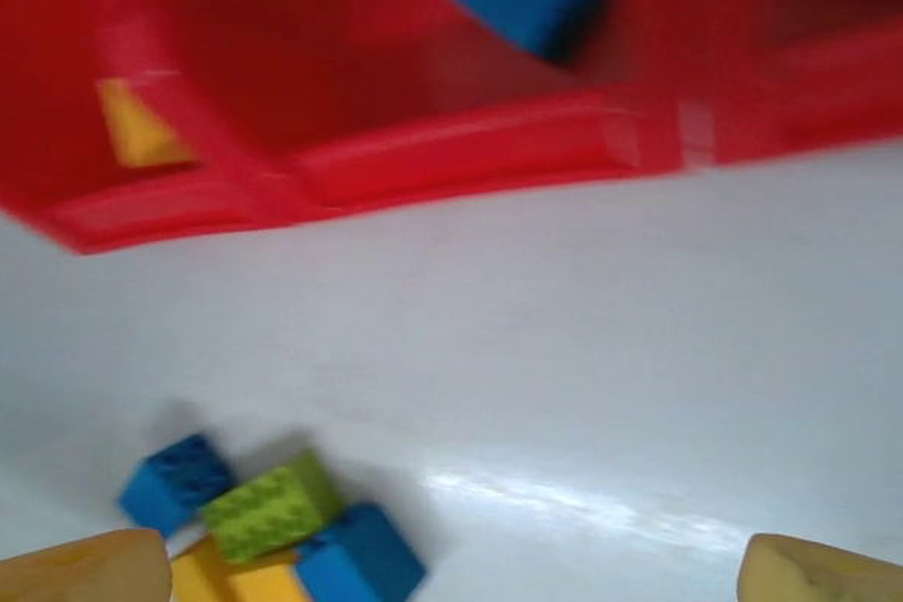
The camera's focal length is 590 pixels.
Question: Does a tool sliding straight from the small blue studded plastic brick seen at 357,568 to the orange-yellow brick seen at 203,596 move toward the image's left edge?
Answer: yes

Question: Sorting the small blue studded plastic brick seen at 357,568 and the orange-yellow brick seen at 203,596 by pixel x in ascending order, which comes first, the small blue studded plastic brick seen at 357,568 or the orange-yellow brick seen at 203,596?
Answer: the orange-yellow brick

